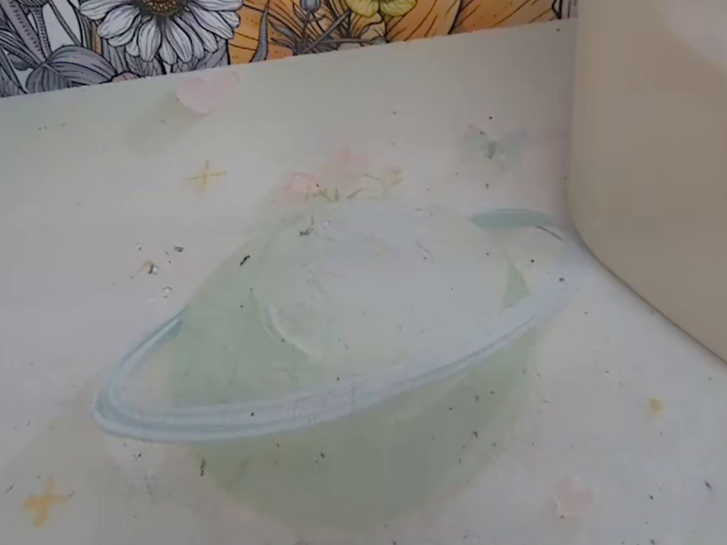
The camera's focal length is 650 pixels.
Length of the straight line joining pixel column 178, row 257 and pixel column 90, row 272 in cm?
5.7 cm

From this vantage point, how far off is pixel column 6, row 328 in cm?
39.2 cm

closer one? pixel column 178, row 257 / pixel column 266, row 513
pixel column 266, row 513

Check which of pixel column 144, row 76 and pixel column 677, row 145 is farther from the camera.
pixel column 144, row 76

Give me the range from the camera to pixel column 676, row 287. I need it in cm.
30.7 cm

